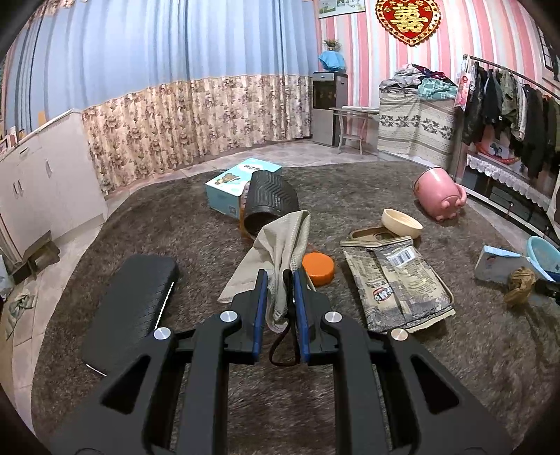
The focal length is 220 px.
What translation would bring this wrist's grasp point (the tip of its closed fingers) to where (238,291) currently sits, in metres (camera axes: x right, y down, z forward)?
(-0.023, 0.004, -0.014)

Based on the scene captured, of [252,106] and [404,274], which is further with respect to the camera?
[252,106]

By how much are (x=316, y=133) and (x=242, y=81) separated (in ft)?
3.984

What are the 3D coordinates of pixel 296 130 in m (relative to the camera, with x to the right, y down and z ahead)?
(0.219, -1.273, 2.777)

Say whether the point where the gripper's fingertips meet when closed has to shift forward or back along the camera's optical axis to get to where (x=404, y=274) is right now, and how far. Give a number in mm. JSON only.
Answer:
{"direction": "forward", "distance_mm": 58}

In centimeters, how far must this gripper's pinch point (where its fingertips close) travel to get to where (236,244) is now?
14.6

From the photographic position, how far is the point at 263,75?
2145 mm

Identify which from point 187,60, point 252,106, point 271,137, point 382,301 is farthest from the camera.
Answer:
point 271,137

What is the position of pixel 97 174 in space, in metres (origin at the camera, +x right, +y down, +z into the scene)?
(-1.732, -0.462, 1.463)

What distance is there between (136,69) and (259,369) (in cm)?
233.8

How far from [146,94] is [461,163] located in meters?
3.106

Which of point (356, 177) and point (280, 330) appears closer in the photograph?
point (280, 330)

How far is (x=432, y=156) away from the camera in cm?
155.4

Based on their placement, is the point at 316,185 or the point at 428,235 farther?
the point at 316,185

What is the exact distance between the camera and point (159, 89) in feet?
5.056

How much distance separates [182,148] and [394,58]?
2.609m

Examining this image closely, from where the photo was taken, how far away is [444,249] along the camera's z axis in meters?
0.231

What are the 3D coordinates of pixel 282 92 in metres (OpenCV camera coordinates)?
(0.030, -1.647, 2.386)

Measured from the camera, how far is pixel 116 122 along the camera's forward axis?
1436mm

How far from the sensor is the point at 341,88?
7.510ft

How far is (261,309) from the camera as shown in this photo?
3.15 inches

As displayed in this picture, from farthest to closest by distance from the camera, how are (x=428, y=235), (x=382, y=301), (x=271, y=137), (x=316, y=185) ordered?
(x=271, y=137) > (x=316, y=185) > (x=428, y=235) > (x=382, y=301)

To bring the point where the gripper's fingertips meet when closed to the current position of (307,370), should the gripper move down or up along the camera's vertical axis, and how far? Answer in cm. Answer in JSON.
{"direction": "down", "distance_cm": 7.8}

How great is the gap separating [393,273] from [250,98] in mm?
2573

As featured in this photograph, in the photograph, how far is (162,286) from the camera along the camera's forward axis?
0.191 metres

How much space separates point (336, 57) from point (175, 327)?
3.037 meters

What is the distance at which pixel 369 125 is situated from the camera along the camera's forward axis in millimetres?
2188
